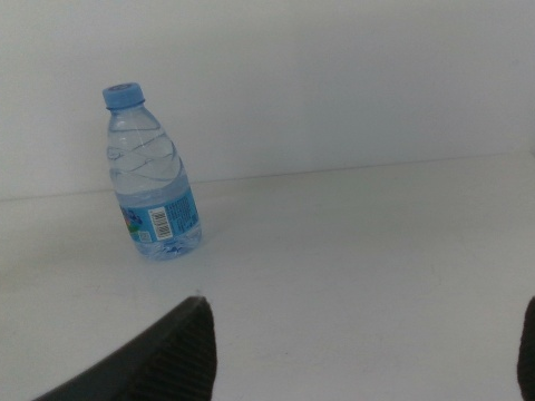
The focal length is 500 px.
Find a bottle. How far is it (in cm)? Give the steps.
Pixel: (148, 177)
Endpoints: (120, 85), (173, 256)
Apparent size = √((173 - 120)² + (256 - 85)²) = 179 px
True size ≈ 16.6 cm
Depth = focal length × true size / apparent size = 500 × 16.6 / 179 = 46.4 cm
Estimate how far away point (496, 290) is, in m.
0.410
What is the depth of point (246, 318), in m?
0.406
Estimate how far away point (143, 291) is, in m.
0.450
